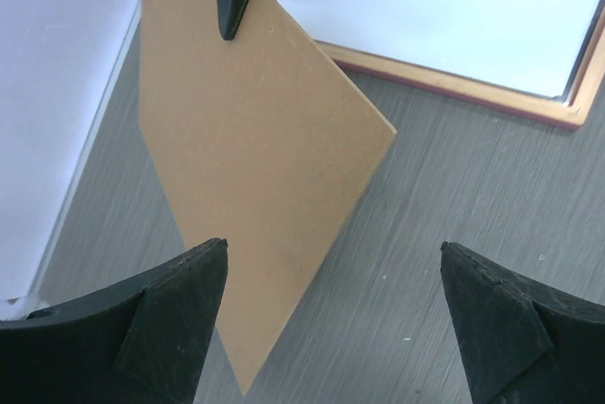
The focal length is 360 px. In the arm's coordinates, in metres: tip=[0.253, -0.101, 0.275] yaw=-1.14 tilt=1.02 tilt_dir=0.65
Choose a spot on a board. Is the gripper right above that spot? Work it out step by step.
Board: at (252, 168)
Going straight down, the gripper lands at: (416, 245)
Gap right in the image ≈ -0.078 m
Gap up in the image ≈ 0.050 m
Image right, in the arm's axes = (cos(yaw), sin(yaw)) = (cos(-1.14), sin(-1.14)) = (0.418, -0.909)
Image up, in the arm's axes = (-sin(yaw), cos(yaw)) = (0.909, 0.418)
Move = gap right × image right + gap up × image up = -0.078 × (0.418, -0.909) + 0.050 × (0.909, 0.418) = (0.013, 0.092) m
Goal = tip + move = (0.253, -0.101) + (0.013, 0.092) = (0.266, -0.009) m
Length of the move = √(0.013² + 0.092²) = 0.093 m
Lined up (within 0.02 m)? 0.093 ≥ 0.02, so no
